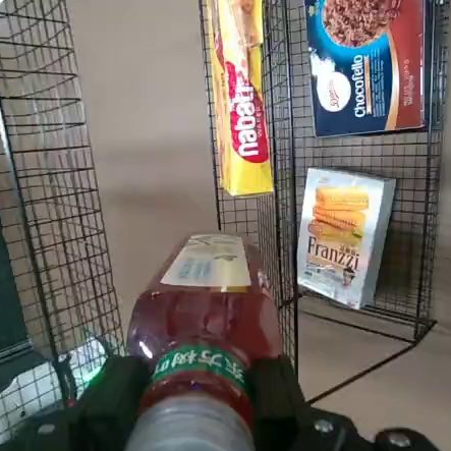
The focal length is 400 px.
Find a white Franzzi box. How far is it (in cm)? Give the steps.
Position in the image: (345, 235)
Opposite edges: (332, 299), (352, 172)
Span in the image = √((352 − 332)² + (299 − 172)²) = 129 px
Real span ≈ 15.8 cm
Depth = focal length × real span / span in the image = 400 × 15.8 / 129 = 49.0 cm
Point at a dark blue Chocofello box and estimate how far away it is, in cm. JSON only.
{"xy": [369, 66], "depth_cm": 38.9}
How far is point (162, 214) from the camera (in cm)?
79.0
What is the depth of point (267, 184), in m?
0.336
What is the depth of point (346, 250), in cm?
46.8
